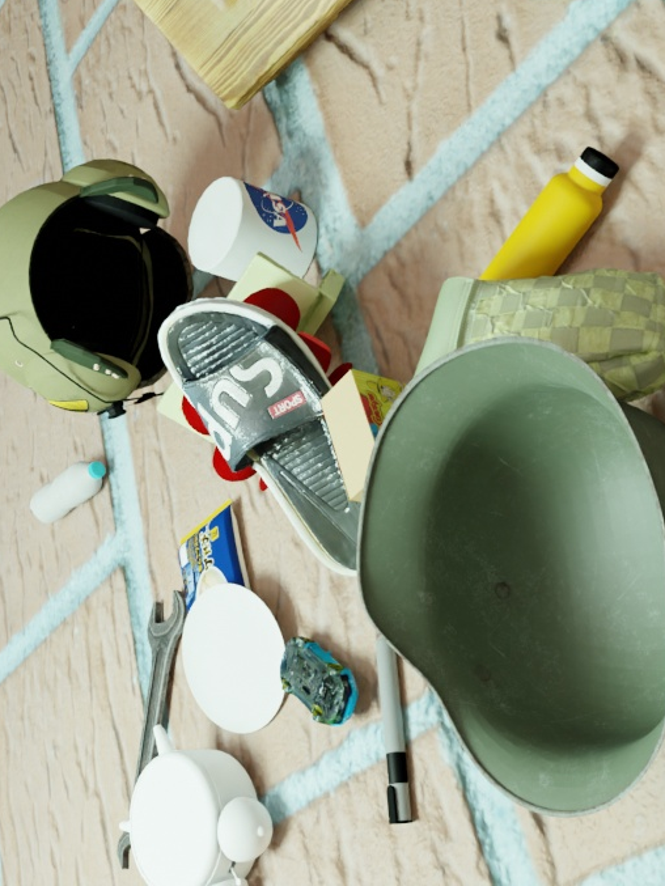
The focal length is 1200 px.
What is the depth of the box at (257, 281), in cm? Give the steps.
Edges: (297, 275), (193, 433)
Physical size: about 17.5 cm
Size in the image = sqrt((297 - 193)^2 + (433 - 275)^2) = 189 px
Distance from the camera = focal length * physical size / size in the image = 1200 * 17.5 / 189 = 111.1 cm
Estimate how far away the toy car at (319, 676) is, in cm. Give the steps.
Edges: (284, 648), (353, 714)
Physical size: about 7.8 cm
Size in the image = sqrt((353 - 284)^2 + (714 - 648)^2) = 95 px
Distance from the camera = focal length * physical size / size in the image = 1200 * 7.8 / 95 = 98.5 cm
